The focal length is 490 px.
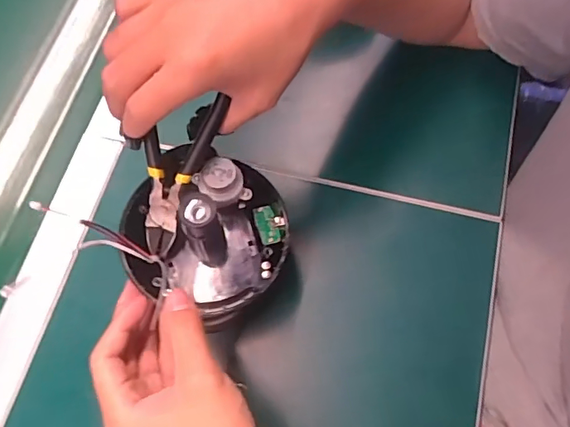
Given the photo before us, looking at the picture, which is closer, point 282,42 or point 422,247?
point 282,42

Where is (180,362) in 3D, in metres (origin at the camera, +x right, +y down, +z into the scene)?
(-0.062, 0.087, 0.289)

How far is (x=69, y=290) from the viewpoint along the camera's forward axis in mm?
420

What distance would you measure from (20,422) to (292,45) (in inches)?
14.03

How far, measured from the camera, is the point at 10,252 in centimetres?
83.0

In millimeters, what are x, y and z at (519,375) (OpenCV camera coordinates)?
(207, 143, 435)

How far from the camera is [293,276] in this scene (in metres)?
0.433

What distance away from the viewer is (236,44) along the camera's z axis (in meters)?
0.264

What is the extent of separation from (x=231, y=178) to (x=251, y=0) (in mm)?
118

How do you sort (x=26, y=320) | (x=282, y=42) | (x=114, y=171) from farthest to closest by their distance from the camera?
(x=114, y=171), (x=26, y=320), (x=282, y=42)

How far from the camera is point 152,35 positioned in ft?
0.883

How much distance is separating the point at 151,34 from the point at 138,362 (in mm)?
211

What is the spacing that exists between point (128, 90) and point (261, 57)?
0.079 meters

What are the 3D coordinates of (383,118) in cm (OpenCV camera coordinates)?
(9.3, -9.0, 46.8)

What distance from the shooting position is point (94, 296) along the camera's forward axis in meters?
0.431

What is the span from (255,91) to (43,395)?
30.6 centimetres

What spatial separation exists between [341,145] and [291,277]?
13.5 cm

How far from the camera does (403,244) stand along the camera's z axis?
1.396ft

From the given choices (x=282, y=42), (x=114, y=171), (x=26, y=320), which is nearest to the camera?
(x=282, y=42)

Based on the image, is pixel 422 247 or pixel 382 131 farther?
pixel 382 131

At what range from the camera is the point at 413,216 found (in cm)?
42.3

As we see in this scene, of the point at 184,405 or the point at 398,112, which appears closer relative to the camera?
the point at 184,405

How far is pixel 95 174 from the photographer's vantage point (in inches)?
18.00
